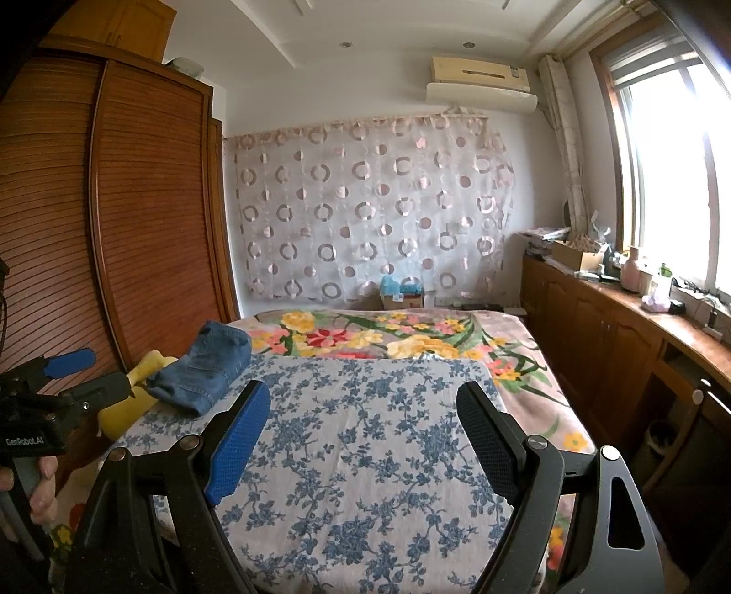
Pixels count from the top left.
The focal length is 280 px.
estimated depth of pixel x=465, y=128: 1.28 m
estimated depth of pixel x=512, y=119: 1.21 m
estimated depth of pixel x=433, y=182: 1.43 m
estimated depth of pixel x=452, y=211: 1.47 m
estimated depth of pixel x=515, y=172: 1.33 m
estimated depth of pixel x=545, y=145: 1.23 m
pixel x=470, y=167 camera range: 1.36 m
